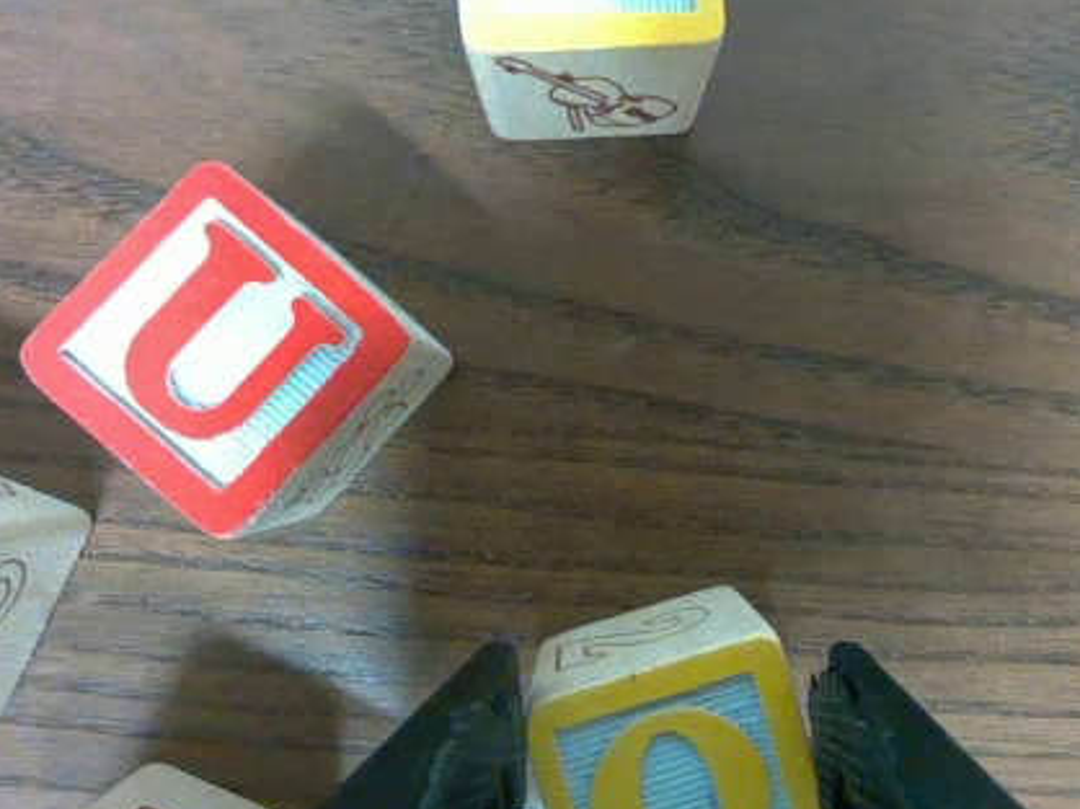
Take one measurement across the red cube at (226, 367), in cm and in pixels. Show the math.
True size ≈ 3.1 cm
Opposite edges: (135, 470), (332, 250)
Size in the image = √((332 - 135)² + (470 - 250)²) = 295 px
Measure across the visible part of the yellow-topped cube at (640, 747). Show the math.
True size ≈ 2.8 cm
Opposite edges: (539, 768), (800, 716)
Size in the image = √((800 - 539)² + (768 - 716)²) = 266 px
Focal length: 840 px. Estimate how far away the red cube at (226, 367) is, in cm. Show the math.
Depth = focal length · true size / size in the image = 840 · 3.1 / 295 = 8.8 cm
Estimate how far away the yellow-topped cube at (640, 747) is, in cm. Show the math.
Depth = focal length · true size / size in the image = 840 · 2.8 / 266 = 8.8 cm
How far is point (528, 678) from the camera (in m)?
0.118
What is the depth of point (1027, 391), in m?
0.128
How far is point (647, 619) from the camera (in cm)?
11.0
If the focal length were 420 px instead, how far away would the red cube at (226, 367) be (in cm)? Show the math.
Depth = focal length · true size / size in the image = 420 · 3.1 / 295 = 4.4 cm
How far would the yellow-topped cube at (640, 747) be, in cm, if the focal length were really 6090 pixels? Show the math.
Depth = focal length · true size / size in the image = 6090 · 2.8 / 266 = 64.1 cm
